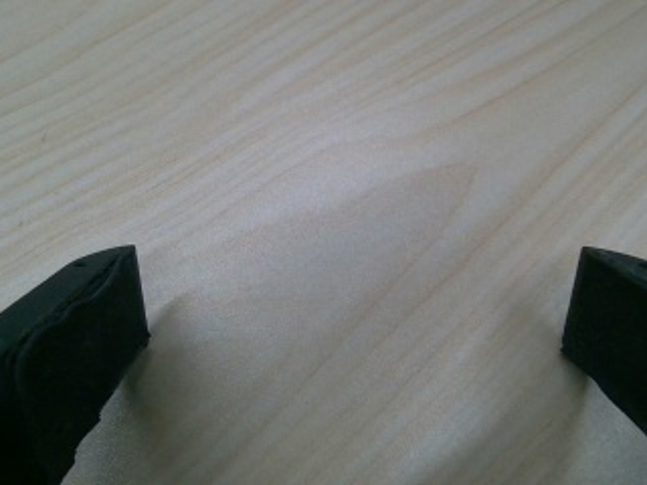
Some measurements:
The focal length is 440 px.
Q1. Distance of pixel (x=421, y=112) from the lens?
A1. roughly 12.7 centimetres

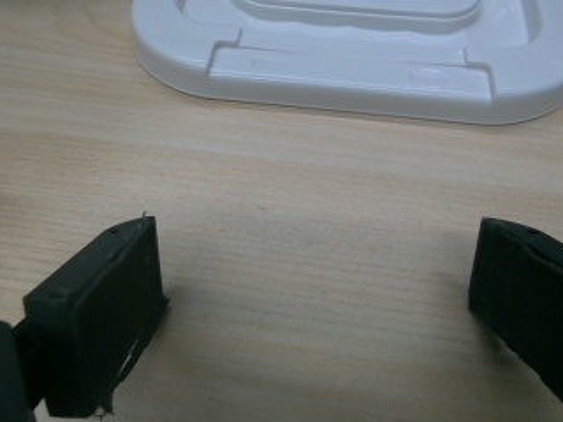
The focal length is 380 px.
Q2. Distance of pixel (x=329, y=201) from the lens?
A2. roughly 11.4 centimetres

